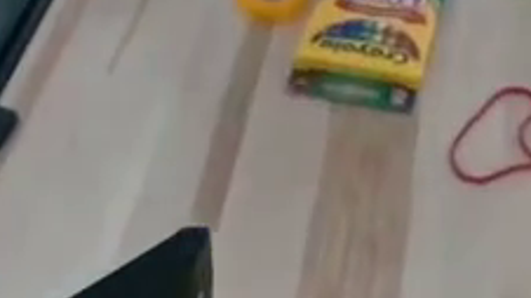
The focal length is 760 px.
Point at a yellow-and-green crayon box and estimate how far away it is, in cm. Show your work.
Position in the image: (360, 62)
Edges: (314, 12), (431, 44)
Apparent span = √((431 − 314)² + (44 − 12)²) = 121 px
Real span ≈ 7.1 cm
Distance from the camera = focal length × real span ÷ apparent span = 760 × 7.1 ÷ 121 = 44.6 cm
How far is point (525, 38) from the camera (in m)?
0.432
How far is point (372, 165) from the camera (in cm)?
38.2
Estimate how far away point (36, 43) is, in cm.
44.8
